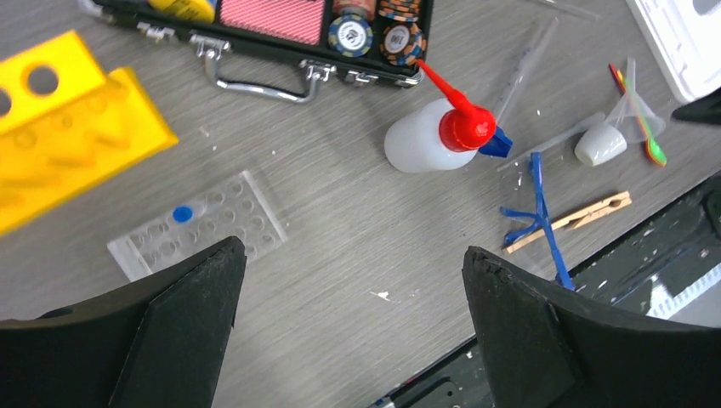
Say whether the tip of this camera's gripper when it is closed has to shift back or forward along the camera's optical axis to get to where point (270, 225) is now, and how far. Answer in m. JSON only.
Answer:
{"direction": "forward", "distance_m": 0.215}

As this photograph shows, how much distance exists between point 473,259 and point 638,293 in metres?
0.469

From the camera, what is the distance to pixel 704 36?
1.507 ft

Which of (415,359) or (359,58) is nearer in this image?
(359,58)

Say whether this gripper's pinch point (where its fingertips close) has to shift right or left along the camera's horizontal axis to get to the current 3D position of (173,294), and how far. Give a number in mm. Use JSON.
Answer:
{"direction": "left", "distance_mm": 43}

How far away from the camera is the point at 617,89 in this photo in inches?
17.78

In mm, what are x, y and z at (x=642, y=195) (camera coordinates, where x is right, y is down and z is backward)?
(362, -13, -467)

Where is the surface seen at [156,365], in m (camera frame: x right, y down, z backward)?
(-0.047, 0.037, -0.083)

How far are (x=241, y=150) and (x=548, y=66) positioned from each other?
0.362 metres

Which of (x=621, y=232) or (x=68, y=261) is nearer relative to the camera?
(x=68, y=261)

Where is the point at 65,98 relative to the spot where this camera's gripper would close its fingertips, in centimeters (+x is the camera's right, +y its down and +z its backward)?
(-19.7, -9.1, -9.7)

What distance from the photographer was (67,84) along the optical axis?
246 mm

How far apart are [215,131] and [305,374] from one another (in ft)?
0.866

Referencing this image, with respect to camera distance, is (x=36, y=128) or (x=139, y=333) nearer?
(x=139, y=333)

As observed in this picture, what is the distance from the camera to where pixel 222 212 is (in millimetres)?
356

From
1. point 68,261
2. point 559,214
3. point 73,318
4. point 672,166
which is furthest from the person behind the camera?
point 672,166

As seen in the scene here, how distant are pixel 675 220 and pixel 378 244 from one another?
406mm

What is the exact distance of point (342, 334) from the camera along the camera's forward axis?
39.0 centimetres

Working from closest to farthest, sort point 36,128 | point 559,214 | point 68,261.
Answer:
point 36,128, point 68,261, point 559,214

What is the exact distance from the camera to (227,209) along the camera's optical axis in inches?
14.04

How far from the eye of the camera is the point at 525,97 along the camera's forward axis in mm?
424

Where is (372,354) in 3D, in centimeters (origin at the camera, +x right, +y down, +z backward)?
(1.4, 16.3, -39.9)

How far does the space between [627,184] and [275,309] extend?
45.4 centimetres

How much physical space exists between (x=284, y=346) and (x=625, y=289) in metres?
0.429

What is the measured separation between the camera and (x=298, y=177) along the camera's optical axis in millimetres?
372

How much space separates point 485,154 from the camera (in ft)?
1.363

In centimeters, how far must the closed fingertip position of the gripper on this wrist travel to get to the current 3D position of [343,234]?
23.7
